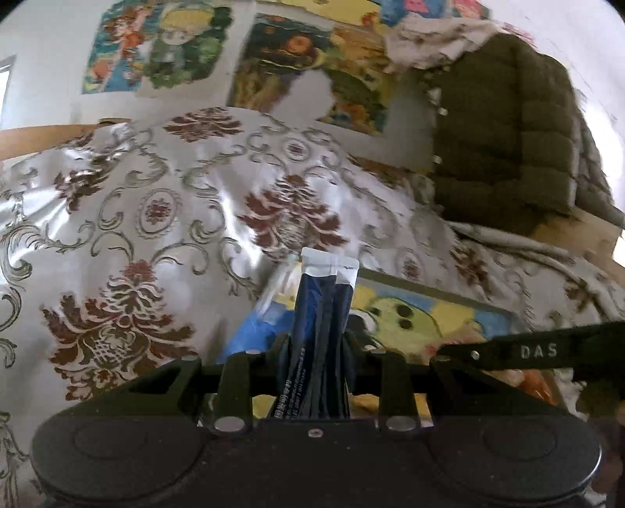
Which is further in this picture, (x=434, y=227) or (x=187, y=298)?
(x=434, y=227)

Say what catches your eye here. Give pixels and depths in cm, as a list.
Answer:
- tray (438, 293): 38.4 cm
- olive puffer jacket (508, 129): 52.9 cm
- tablecloth (156, 203): 34.3 cm

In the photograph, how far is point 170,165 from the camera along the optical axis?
1.313 ft

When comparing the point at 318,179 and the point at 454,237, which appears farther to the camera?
the point at 454,237

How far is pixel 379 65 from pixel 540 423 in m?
1.06

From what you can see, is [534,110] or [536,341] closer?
[536,341]

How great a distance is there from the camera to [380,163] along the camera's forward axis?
0.91m

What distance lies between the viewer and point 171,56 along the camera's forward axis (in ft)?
2.13

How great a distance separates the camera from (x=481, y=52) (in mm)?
518

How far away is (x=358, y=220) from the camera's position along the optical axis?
0.48 meters

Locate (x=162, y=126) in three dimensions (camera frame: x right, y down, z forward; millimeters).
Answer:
(-320, -298, 494)

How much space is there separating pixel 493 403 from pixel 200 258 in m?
0.33

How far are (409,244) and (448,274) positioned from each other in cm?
9.2

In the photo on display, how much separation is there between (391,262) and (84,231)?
0.45 metres

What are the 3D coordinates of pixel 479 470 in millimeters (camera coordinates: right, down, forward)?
(32, 39, 40)

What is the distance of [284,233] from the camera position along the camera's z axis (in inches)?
16.18

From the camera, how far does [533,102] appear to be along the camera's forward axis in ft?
1.51

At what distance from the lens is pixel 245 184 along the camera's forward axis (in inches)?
16.84
